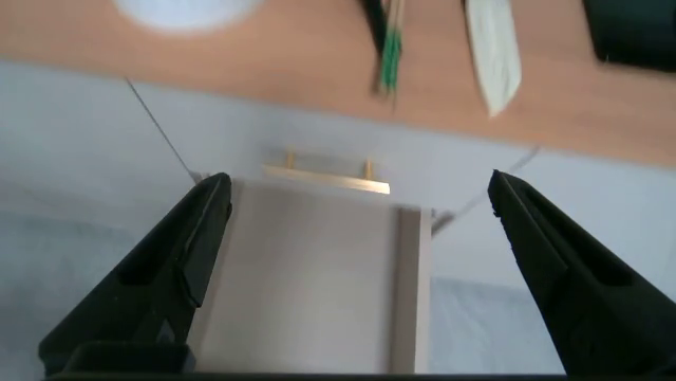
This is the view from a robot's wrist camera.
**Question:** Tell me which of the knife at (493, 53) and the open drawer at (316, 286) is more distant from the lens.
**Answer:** The open drawer.

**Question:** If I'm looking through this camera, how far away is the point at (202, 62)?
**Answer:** About 11.8 inches.

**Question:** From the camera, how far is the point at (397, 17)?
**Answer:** About 13.5 inches.

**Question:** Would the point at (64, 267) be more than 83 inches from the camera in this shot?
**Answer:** Nope.

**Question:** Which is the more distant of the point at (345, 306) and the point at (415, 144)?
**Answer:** The point at (345, 306).

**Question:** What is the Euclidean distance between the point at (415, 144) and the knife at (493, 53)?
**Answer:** About 4.6 inches.

